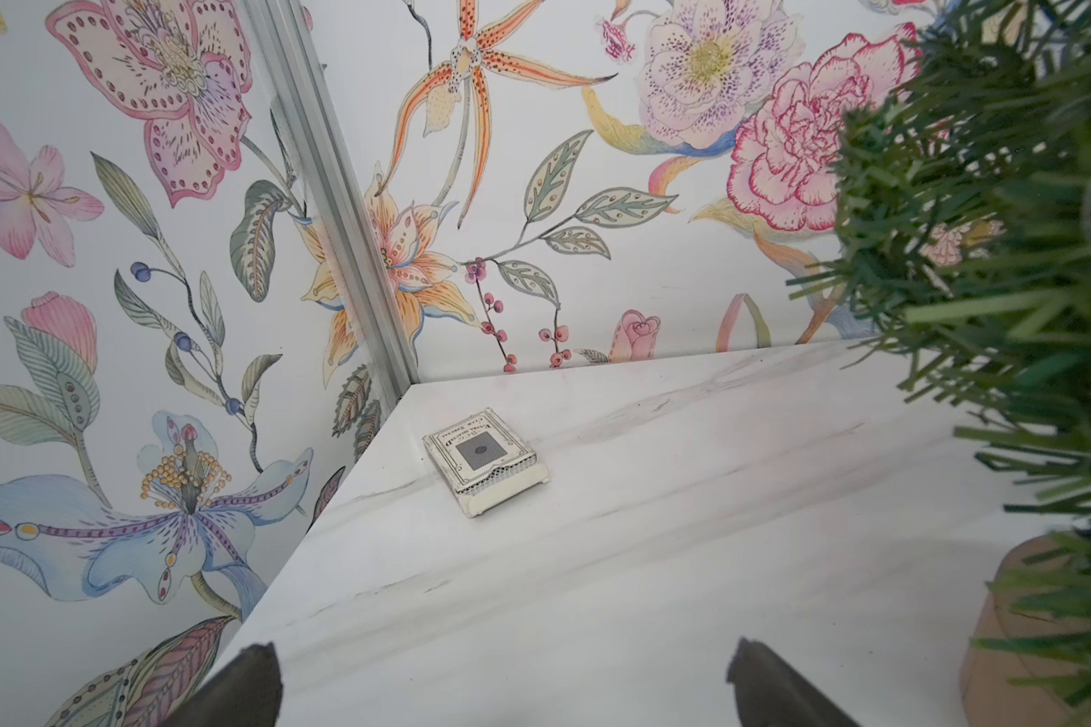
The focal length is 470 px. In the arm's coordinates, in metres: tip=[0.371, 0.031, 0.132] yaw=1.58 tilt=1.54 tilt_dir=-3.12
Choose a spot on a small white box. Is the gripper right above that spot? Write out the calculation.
Small white box: at (487, 463)
Where the gripper would land: below the image
Error right in the image ≈ -0.037 m
Error up in the image ≈ 0.223 m
Image right, in the arm's axes = (cos(yaw), sin(yaw)) = (cos(1.58), sin(1.58)) = (-0.009, 1.000)
Image up, in the arm's axes = (-sin(yaw), cos(yaw)) = (-1.000, -0.009)
Move = error right × image right + error up × image up = -0.037 × (-0.009, 1.000) + 0.223 × (-1.000, -0.009) = (-0.223, -0.039) m
Target = tip + move = (0.371, 0.031) + (-0.223, -0.039) = (0.148, -0.008) m
Distance to move = √((-0.223)² + (-0.039)²) = 0.226 m
Lined up (within 0.02 m)? 0.226 ≥ 0.02, so no
